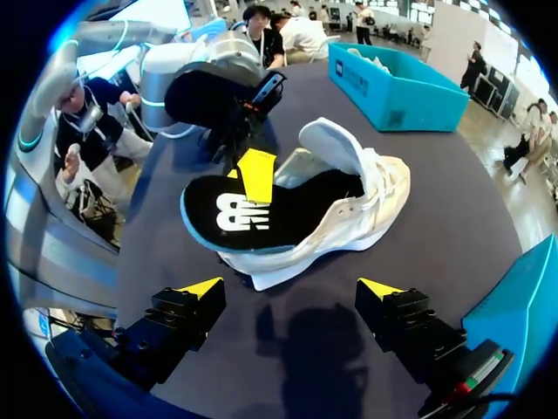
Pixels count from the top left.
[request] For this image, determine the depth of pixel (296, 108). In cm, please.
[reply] 41.9 cm
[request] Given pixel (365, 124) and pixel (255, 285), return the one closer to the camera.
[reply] pixel (255, 285)
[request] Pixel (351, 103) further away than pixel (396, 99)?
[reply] yes
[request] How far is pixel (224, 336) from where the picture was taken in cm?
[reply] 20.1 cm
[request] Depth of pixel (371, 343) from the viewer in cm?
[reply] 17.8 cm
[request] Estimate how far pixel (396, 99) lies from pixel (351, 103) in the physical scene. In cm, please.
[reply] 16.9 cm
